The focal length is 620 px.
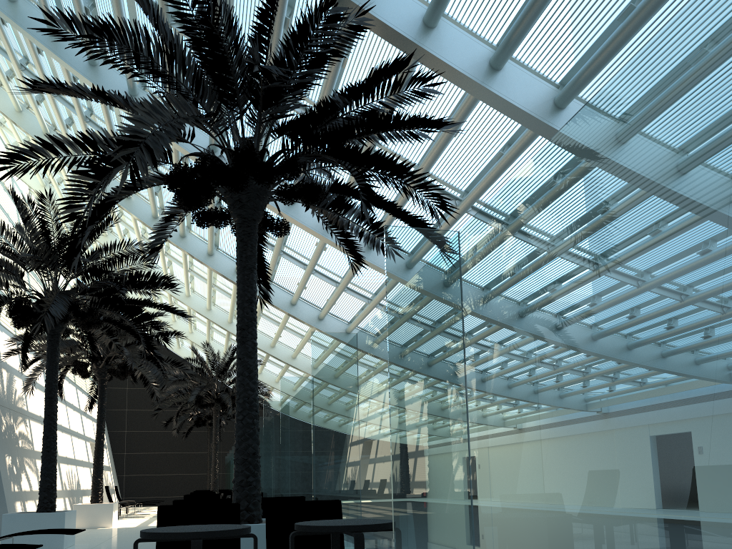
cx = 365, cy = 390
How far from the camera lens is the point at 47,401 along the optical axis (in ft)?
38.4

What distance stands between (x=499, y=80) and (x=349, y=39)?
2082mm

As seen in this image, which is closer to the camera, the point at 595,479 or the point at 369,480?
the point at 595,479

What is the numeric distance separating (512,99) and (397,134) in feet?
4.87

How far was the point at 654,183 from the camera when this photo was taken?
2298 millimetres

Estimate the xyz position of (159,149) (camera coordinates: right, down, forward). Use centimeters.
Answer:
(-182, -212, 548)

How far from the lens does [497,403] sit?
3.51m

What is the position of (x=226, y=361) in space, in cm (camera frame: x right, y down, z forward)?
(-563, -118, 2524)

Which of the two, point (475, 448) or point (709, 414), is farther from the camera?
point (475, 448)

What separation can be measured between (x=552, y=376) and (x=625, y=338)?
21.5 inches

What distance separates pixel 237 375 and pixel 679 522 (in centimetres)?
547

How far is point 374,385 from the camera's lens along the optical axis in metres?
6.05

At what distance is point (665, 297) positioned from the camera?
2.24 metres

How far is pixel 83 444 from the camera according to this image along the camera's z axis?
86.7 ft

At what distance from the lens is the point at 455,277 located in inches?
159

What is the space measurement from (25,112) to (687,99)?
67.7ft

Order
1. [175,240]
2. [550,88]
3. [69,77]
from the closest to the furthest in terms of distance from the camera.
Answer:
[550,88], [69,77], [175,240]

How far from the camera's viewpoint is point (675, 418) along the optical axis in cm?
218

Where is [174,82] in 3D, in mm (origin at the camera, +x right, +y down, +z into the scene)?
(-1927, -3103, 6281)

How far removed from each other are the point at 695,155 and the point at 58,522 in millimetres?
11405

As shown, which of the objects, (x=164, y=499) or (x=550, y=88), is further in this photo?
(x=164, y=499)

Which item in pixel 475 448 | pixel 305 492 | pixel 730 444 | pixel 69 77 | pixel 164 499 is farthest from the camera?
pixel 164 499

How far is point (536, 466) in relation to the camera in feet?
10.1
